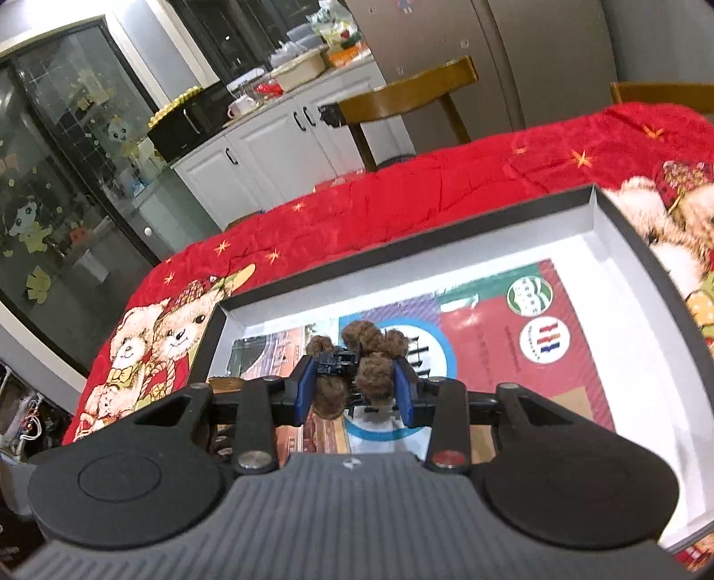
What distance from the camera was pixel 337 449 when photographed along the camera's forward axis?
17.6 centimetres

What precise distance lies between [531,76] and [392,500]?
1273 mm

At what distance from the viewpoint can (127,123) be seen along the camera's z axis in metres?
1.523

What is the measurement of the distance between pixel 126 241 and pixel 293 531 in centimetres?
195.4

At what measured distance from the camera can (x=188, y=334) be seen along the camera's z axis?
34.5 centimetres

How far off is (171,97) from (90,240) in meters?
1.115

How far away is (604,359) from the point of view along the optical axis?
0.136m

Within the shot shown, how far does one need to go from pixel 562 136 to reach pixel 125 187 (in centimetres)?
203.8

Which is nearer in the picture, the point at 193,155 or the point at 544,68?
the point at 544,68

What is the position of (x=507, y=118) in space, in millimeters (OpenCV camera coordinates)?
(558, -600, 1005)

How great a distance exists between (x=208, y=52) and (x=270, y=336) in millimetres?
2189

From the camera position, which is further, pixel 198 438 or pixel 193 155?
pixel 193 155

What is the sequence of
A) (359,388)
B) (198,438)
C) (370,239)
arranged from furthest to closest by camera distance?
(370,239)
(359,388)
(198,438)

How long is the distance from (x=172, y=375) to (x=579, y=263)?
1.237 feet

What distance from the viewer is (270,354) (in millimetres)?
251

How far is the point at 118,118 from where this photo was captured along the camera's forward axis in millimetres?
1452

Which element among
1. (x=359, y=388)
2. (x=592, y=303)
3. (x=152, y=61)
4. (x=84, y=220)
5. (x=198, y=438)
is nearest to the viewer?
(x=198, y=438)

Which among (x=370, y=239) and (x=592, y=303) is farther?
(x=370, y=239)

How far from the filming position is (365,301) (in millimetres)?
243

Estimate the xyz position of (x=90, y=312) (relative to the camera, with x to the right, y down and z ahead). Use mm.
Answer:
(-1270, 142, 1242)

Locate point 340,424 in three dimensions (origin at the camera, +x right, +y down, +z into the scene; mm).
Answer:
(-7, 84, 187)

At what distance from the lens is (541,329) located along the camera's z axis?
0.547 ft

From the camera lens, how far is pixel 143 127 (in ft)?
5.406
